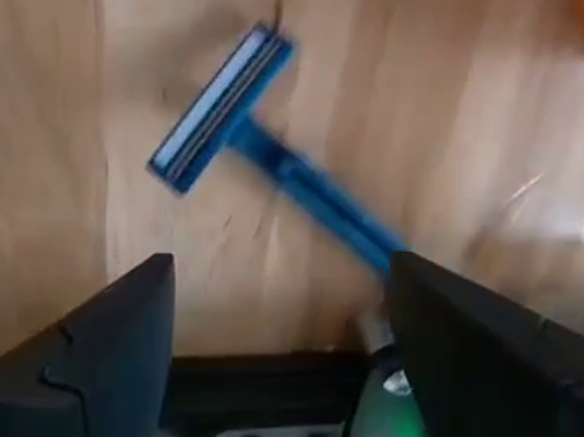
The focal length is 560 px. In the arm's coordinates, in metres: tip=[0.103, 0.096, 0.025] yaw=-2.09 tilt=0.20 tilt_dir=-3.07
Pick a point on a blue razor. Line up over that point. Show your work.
Blue razor: pixel (261, 160)
Where the gripper would land: (264, 182)
Error right in the picture ~ -0.001 m
Error up in the picture ~ 0.005 m
Picture right, in the arm's axes = (cos(yaw), sin(yaw)) = (cos(-2.09), sin(-2.09)) = (-0.496, -0.868)
Picture up, in the arm's axes = (-sin(yaw), cos(yaw)) = (0.868, -0.496)
Move = error right * picture right + error up * picture up = -0.001 * (-0.496, -0.868) + 0.005 * (0.868, -0.496) = (0.005, -0.002) m
Target = tip + move = (0.103, 0.096) + (0.005, -0.002) = (0.108, 0.094) m
Distance to move = sqrt(0.005**2 + (-0.002)**2) = 0.005 m
Lined up to begin with (within 0.02 m)? 0.005 < 0.02, so yes
